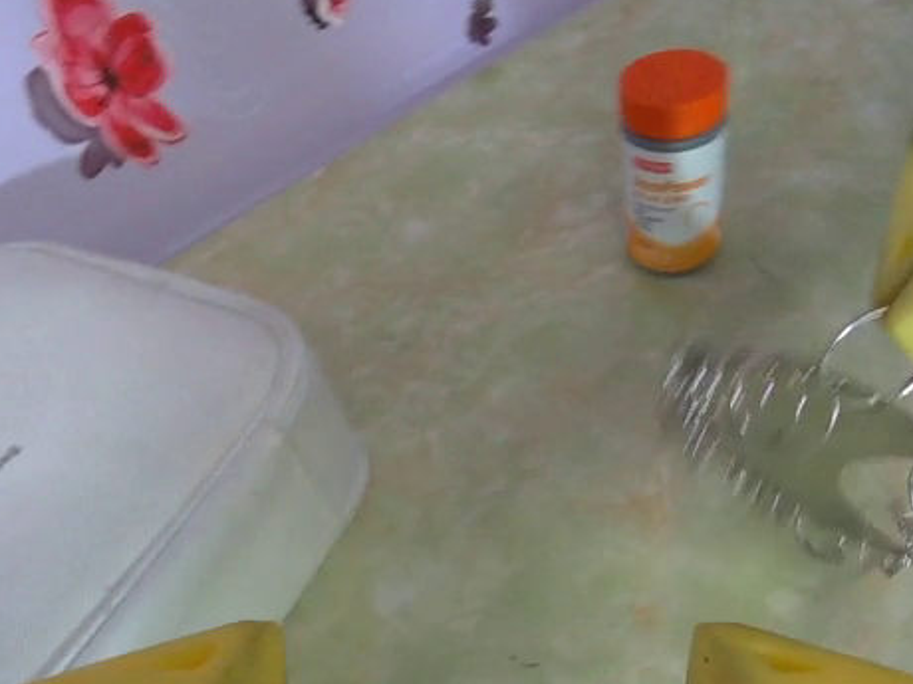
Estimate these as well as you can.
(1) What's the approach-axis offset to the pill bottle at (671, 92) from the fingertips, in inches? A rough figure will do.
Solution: 12in.
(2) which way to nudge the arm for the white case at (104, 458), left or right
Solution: Left.
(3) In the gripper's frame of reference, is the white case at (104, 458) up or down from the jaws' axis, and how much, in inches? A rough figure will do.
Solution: Down 4in.
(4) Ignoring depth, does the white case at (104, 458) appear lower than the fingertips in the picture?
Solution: No.
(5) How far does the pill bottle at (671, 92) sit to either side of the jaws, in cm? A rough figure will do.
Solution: Right 8cm.
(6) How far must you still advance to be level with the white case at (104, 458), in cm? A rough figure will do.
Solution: 17cm.
